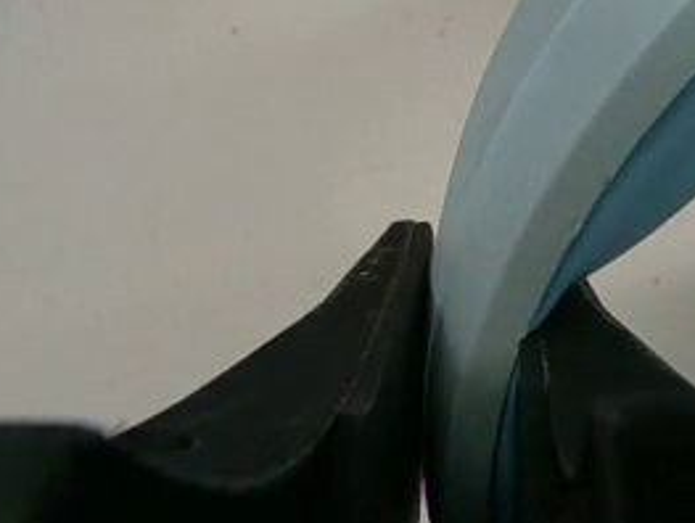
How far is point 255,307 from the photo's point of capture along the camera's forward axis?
1.543 ft

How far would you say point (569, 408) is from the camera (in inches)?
3.19

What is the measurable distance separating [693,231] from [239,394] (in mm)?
333

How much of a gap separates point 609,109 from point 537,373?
24 mm

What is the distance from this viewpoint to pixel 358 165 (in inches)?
17.74

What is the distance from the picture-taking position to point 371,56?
1.473ft

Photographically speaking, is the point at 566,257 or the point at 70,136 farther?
the point at 70,136

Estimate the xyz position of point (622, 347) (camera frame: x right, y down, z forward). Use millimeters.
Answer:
(26, 8, 95)

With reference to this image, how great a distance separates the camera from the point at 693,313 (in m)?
0.389

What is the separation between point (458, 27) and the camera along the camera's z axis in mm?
432

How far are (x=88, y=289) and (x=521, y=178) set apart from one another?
1.416 feet

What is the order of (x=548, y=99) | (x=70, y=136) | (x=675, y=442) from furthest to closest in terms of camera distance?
(x=70, y=136) > (x=548, y=99) > (x=675, y=442)

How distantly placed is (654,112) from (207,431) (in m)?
0.045

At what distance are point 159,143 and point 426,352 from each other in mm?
385

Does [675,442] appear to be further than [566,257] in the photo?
No

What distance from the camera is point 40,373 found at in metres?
0.516

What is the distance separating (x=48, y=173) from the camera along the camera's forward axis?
0.518m

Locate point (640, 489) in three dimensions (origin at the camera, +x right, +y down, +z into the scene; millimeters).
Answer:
(9, 7, 33)

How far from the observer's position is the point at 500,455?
0.107 metres

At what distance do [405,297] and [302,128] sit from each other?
1.159 feet

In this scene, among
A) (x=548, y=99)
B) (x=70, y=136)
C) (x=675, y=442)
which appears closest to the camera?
(x=675, y=442)

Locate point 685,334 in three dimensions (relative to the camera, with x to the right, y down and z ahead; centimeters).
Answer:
(13.1, 2.9, 39.1)
